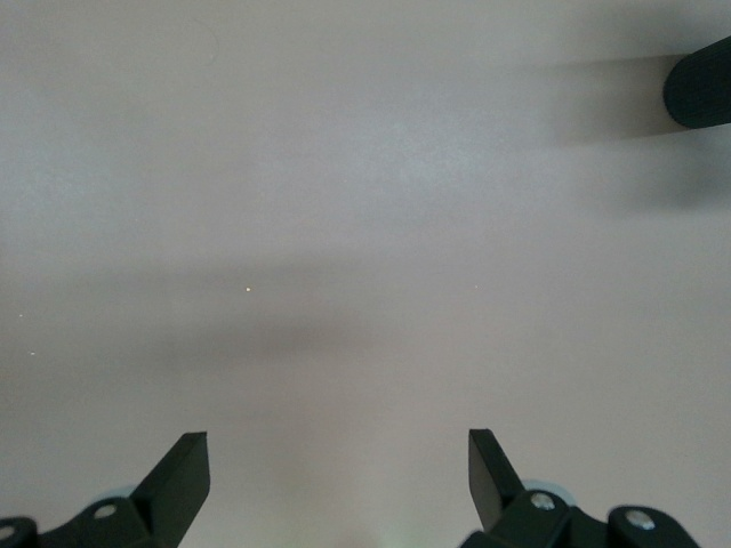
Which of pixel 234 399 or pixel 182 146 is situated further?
pixel 234 399

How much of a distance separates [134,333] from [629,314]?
69.7cm

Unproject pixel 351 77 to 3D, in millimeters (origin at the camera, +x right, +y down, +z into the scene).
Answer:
(-22, -252, 558)

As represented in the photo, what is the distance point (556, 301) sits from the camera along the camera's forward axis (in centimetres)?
61.7

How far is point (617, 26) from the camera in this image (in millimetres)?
556

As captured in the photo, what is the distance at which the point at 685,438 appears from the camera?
2.165 ft

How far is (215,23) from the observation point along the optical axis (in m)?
0.54

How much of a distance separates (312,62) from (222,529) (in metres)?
0.68

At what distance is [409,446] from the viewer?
0.65 metres

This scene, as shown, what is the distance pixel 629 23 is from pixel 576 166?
0.18 metres

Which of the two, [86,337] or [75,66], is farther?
[86,337]

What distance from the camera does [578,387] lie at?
0.64 meters

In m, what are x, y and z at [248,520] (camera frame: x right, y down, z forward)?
(-0.182, 0.371, 0.666)

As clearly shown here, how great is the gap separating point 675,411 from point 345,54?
27.22 inches

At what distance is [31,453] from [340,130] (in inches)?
25.21

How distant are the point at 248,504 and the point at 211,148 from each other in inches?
20.35

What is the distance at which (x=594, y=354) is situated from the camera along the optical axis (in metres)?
0.63

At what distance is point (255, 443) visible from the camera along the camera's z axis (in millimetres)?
643

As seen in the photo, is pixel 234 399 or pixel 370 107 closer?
pixel 370 107

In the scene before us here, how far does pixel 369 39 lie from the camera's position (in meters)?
0.55

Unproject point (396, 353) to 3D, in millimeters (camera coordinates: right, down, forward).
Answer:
(40, 109, 624)
